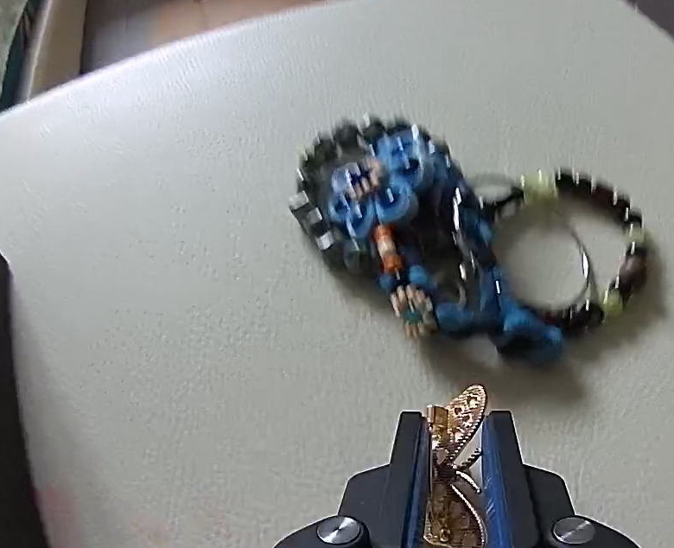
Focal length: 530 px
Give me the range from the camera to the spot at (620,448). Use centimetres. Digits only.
12.8
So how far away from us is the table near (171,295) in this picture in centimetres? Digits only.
16.9
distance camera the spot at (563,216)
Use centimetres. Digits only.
17.3
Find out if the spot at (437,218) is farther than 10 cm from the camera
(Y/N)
Y
